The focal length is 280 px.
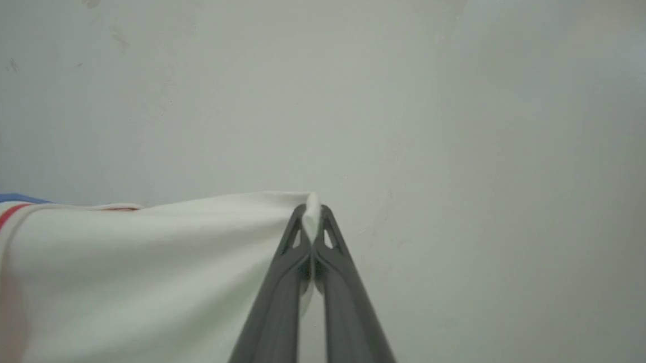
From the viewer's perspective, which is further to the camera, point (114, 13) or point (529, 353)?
point (529, 353)

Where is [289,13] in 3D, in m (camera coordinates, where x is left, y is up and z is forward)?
(0.032, 0.156, 0.252)

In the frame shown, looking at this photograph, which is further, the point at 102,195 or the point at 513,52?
the point at 513,52

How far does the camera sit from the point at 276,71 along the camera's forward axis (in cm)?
25.5

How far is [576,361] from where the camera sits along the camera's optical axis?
318 millimetres

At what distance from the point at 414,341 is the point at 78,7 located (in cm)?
46.3

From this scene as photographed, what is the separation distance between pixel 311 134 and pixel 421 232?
0.148 metres

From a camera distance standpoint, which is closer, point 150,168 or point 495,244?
point 150,168

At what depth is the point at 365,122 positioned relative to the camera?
0.267 meters

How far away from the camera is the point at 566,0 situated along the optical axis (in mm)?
342

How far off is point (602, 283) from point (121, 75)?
1.832 ft

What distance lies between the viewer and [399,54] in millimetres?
268

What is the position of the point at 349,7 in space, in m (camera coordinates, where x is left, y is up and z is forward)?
(-0.025, 0.167, 0.260)

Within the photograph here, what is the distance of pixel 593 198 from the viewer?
11.94 inches

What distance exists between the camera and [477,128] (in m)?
0.282

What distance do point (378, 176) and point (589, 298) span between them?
291 millimetres

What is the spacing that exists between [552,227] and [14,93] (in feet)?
1.826

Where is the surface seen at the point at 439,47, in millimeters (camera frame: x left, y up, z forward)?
(-116, 133, 274)

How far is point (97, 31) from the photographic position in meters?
0.237

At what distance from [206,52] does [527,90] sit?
0.322 metres

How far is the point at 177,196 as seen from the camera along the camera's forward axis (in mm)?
256
